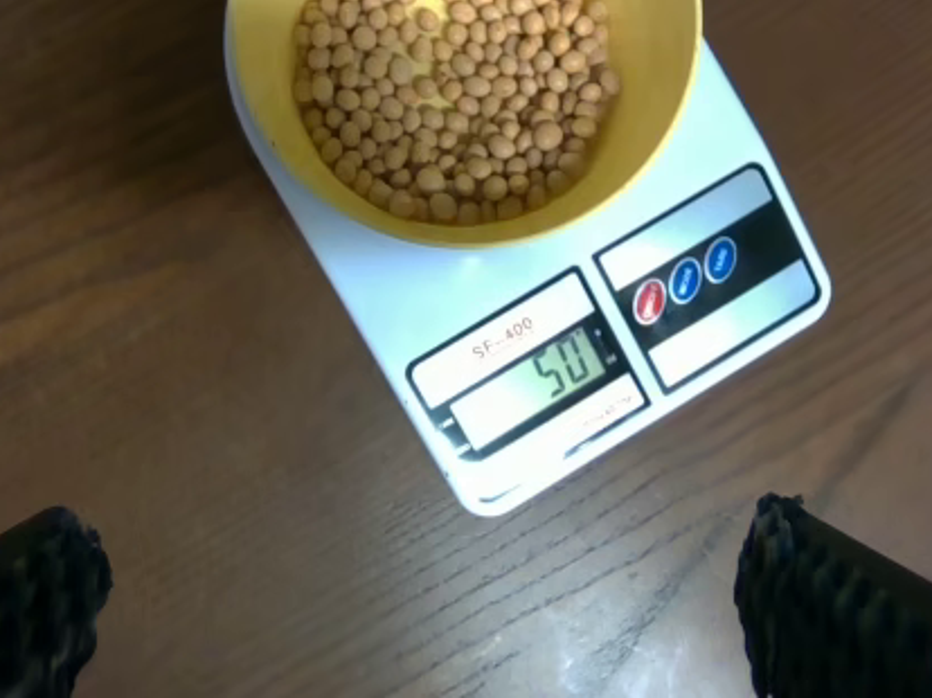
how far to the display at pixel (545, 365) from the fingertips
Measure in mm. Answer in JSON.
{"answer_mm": 155}
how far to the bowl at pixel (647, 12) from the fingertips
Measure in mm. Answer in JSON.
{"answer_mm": 172}
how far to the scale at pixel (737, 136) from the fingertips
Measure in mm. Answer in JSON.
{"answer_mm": 207}
